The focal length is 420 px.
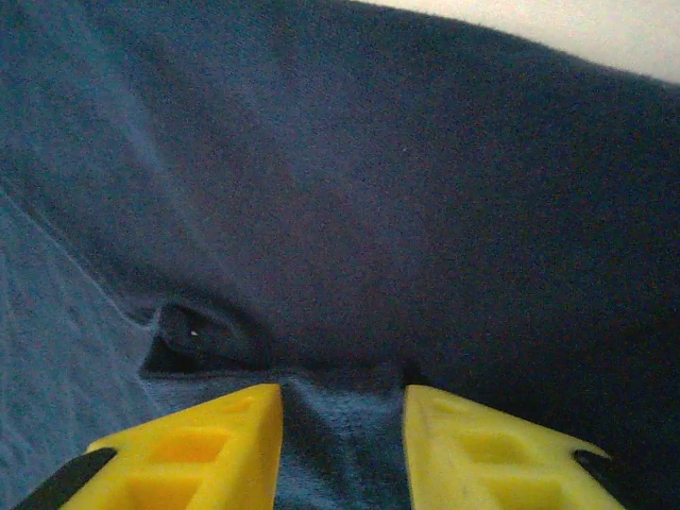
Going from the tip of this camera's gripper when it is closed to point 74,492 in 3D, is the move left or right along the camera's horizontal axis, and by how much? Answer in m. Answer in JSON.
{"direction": "left", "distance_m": 0.036}

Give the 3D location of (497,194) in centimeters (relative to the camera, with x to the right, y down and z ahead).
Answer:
(3.2, -1.2, 8.5)

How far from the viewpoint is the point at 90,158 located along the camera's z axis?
0.165 meters

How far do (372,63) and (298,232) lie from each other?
0.156ft

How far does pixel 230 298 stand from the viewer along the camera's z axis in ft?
0.442

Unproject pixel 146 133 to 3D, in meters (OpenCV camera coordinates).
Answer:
(-0.067, -0.042, 0.144)

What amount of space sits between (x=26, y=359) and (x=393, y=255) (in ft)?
0.828

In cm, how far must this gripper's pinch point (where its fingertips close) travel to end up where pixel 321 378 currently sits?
1.3

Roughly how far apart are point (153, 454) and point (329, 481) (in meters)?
0.059

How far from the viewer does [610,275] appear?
2.98 inches

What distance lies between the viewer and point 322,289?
115mm

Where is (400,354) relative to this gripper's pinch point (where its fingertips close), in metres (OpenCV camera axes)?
(0.014, -0.009, 0.008)

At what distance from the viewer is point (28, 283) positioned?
223 mm

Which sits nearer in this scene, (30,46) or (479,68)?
(479,68)

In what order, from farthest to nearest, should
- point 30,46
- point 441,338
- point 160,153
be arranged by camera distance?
1. point 30,46
2. point 160,153
3. point 441,338

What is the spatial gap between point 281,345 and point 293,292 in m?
0.017

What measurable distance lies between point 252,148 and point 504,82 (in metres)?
0.070

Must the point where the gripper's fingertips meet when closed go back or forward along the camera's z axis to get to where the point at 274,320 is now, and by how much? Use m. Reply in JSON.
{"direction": "forward", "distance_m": 0.032}

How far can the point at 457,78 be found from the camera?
8.3 cm

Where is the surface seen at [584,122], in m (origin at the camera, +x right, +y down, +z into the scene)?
(0.044, -0.024, 0.073)

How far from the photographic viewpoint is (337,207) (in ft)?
0.352

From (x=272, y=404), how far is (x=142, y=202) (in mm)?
104

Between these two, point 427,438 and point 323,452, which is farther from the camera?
point 323,452

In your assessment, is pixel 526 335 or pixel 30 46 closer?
pixel 526 335

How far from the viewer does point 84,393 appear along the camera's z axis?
0.688 feet

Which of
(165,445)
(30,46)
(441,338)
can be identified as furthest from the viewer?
(30,46)

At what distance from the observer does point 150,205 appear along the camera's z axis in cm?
15.1
